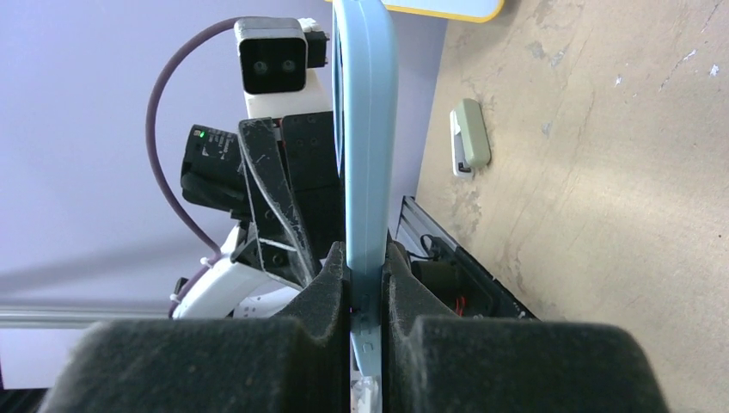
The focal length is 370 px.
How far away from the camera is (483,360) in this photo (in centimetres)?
3.2

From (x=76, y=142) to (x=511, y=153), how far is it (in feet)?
2.287

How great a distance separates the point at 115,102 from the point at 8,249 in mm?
346

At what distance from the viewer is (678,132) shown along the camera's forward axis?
246mm

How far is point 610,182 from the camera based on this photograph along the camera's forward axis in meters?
0.296

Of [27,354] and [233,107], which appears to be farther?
[27,354]

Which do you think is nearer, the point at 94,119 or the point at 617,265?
the point at 617,265

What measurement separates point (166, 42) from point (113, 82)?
0.359ft

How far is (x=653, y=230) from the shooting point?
259mm

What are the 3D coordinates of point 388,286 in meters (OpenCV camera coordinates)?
(0.004, 0.019, 0.098)

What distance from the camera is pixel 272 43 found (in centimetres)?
22.6

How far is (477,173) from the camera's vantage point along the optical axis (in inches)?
19.99

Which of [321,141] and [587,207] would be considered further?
[587,207]

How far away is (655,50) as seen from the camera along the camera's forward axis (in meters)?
0.267

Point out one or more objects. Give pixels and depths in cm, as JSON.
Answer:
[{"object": "blue case", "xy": [365, 129], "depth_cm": 8.4}]

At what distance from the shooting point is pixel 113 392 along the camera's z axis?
0.100 ft

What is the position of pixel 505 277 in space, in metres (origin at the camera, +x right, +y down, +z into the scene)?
(0.154, 0.074, 0.427)

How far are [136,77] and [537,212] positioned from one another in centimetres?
64.8
